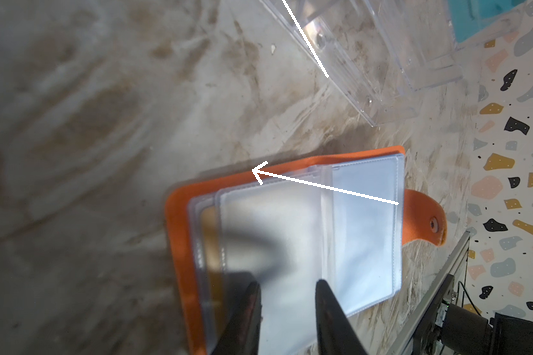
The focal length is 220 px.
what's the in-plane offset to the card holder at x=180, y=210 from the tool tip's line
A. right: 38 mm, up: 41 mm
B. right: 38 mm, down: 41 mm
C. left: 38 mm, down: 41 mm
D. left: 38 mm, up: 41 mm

D

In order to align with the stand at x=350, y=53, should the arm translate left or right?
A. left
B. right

B

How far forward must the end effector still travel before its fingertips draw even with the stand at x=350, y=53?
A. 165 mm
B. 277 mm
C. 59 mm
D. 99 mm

D

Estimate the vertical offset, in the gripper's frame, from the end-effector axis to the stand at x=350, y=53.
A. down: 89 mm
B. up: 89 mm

B

